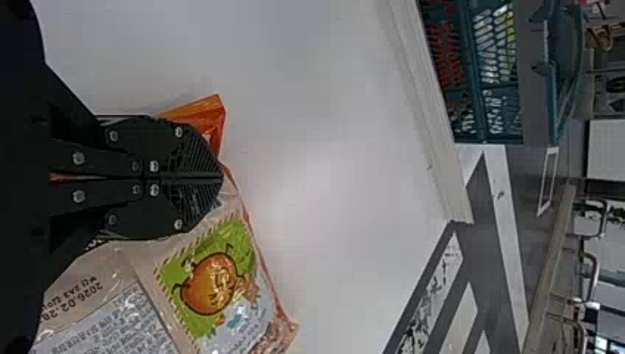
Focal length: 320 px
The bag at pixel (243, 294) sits 10 inches from the camera.
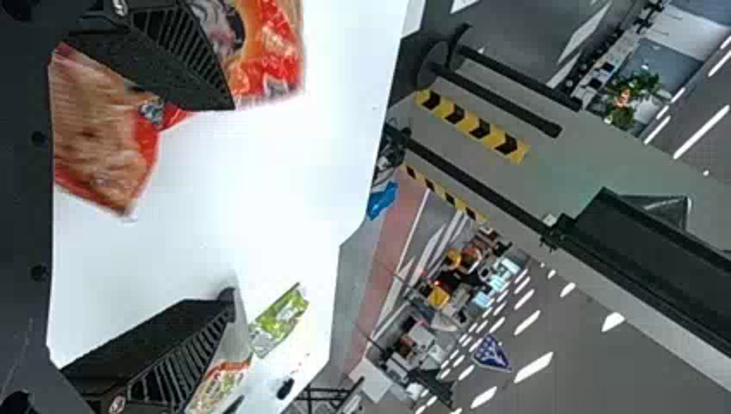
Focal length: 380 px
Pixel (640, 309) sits 86 inches from the camera.
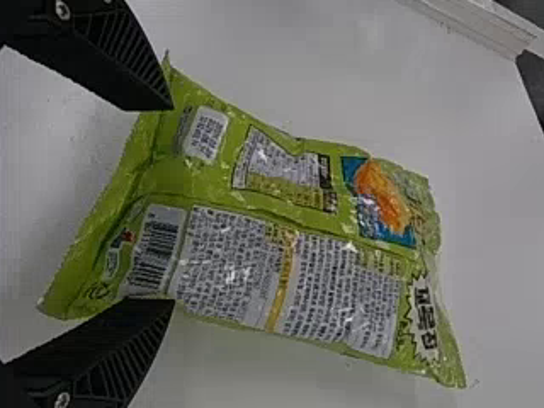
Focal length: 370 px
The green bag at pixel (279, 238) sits 8 inches from the camera.
